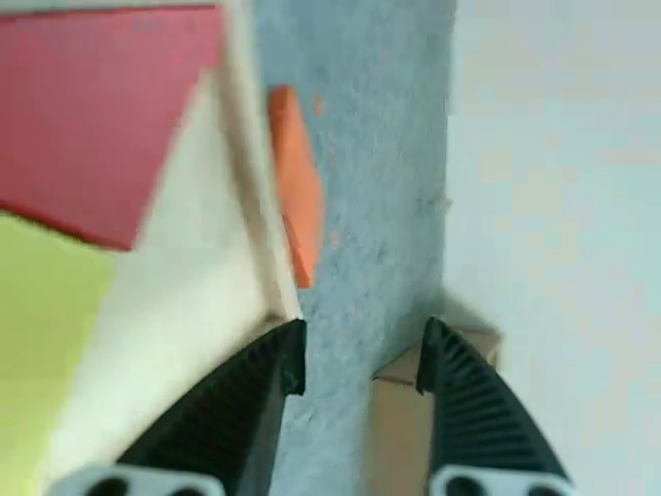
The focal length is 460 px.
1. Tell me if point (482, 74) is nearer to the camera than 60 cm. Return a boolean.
true
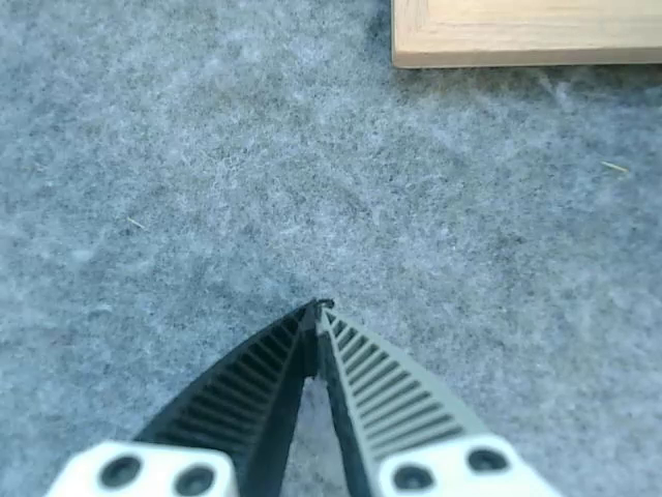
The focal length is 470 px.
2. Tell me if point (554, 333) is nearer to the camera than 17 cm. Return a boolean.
true
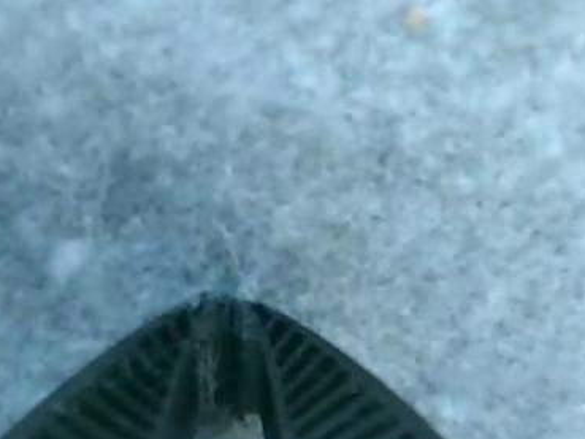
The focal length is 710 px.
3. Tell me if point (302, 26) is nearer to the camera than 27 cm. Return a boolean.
true
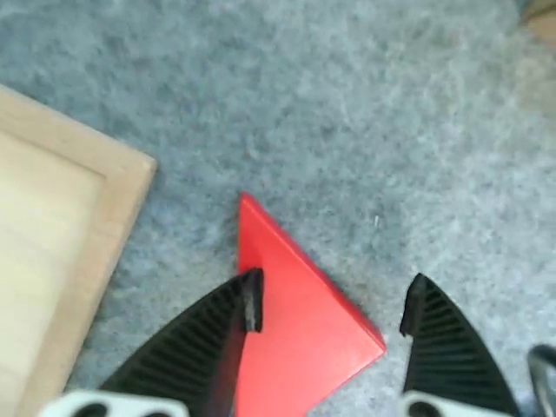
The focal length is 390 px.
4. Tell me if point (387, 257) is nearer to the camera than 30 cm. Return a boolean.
true
